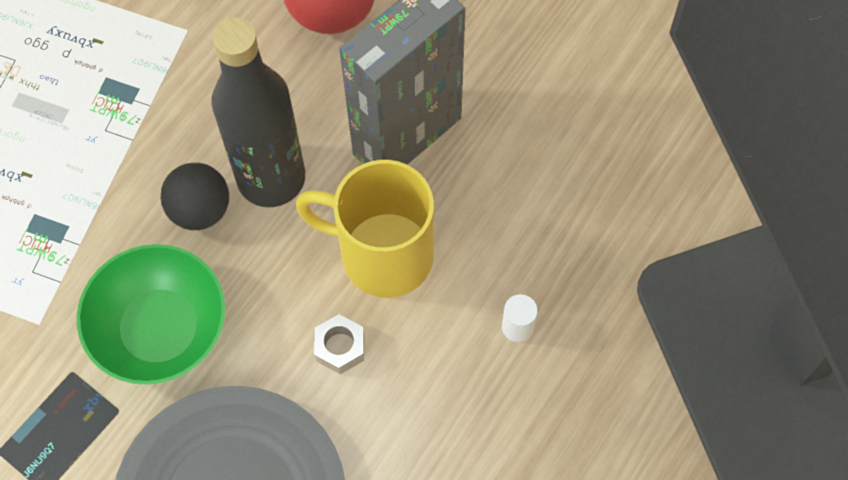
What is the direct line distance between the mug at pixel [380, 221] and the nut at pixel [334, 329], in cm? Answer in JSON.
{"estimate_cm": 10.5}

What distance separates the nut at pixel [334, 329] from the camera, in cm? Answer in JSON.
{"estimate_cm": 110.2}

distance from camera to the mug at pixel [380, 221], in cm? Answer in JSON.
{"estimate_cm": 114.8}

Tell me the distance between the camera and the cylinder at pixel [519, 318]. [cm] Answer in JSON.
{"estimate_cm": 107.5}

